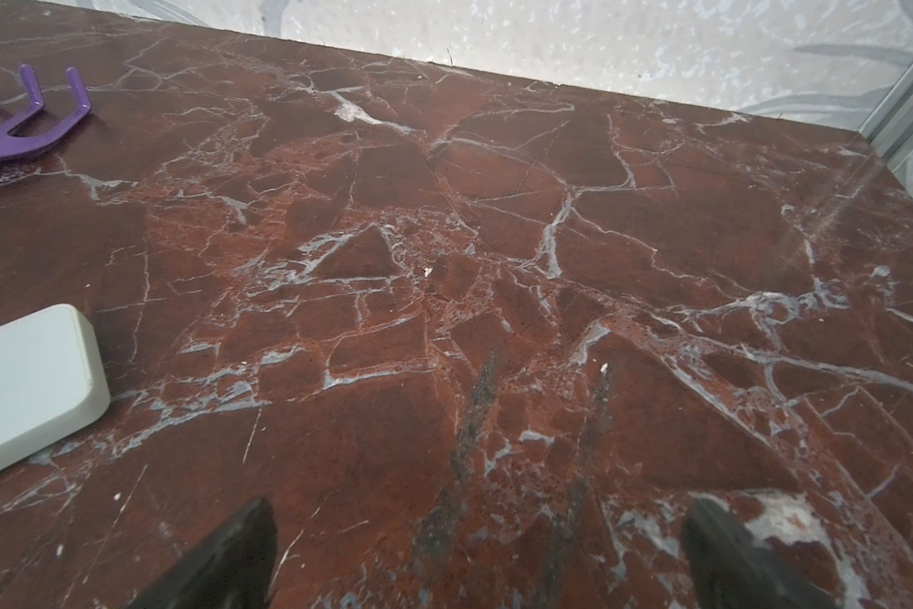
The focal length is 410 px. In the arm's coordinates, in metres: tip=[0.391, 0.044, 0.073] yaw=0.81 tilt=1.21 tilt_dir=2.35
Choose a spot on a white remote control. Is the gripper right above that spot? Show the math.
White remote control: pixel (10, 390)
Spot straight below the gripper: (456, 575)
Offset right in the picture ≈ -0.164 m
Offset up in the picture ≈ 0.049 m
Picture right, in the arm's axes = (cos(yaw), sin(yaw)) = (cos(0.81), sin(0.81)) = (0.689, 0.724)
Picture up, in the arm's axes = (-sin(yaw), cos(yaw)) = (-0.724, 0.689)
Move = offset right × picture right + offset up × picture up = -0.164 × (0.689, 0.724) + 0.049 × (-0.724, 0.689) = (-0.148, -0.085) m
Target = tip + move = (0.391, 0.044) + (-0.148, -0.085) = (0.243, -0.041) m
Length of the move = √((-0.148)² + (-0.085)²) = 0.171 m
Lined up (within 0.02 m)? 0.171 ≥ 0.02, so no
